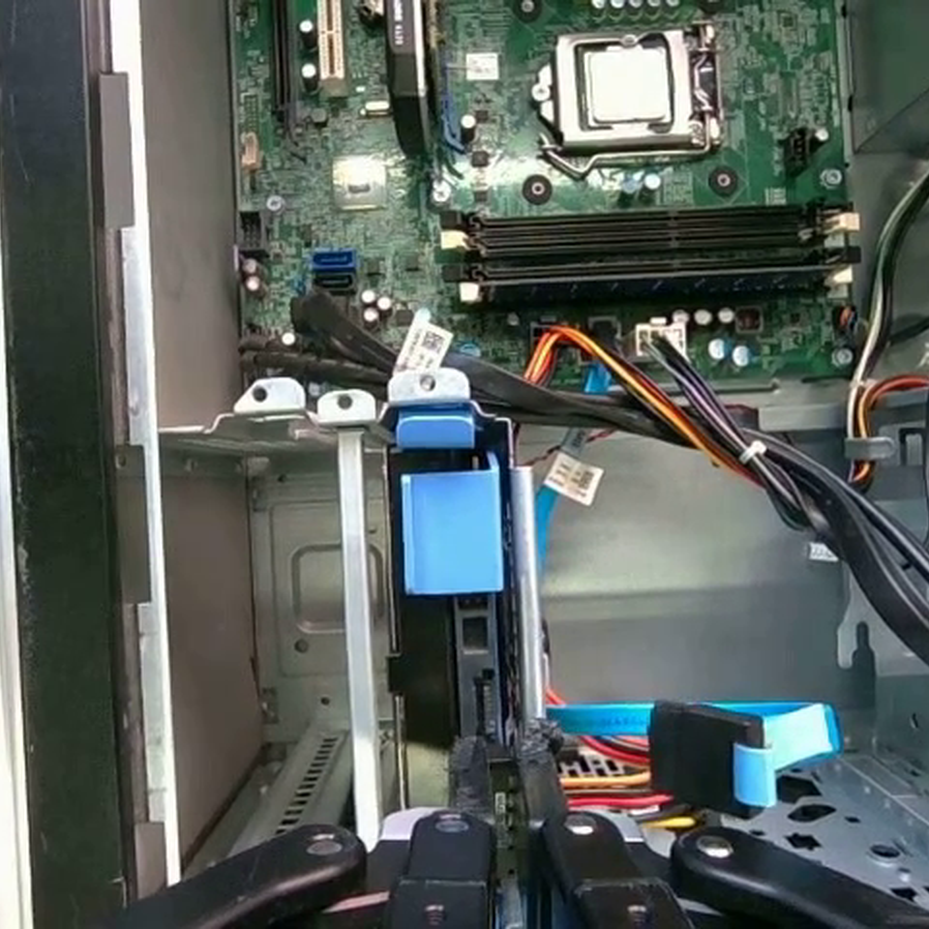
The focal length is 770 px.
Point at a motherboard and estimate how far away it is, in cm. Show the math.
Pixel: (502, 169)
Endpoints: (239, 193), (846, 193)
Size in the image = 846 - 239 = 607 px
Actual size ≈ 24.4 cm
Depth = focal length · actual size / size in the image = 770 · 24.4 / 607 = 31.0 cm
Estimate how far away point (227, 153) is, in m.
0.299
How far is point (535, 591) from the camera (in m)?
0.176
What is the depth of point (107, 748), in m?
0.147
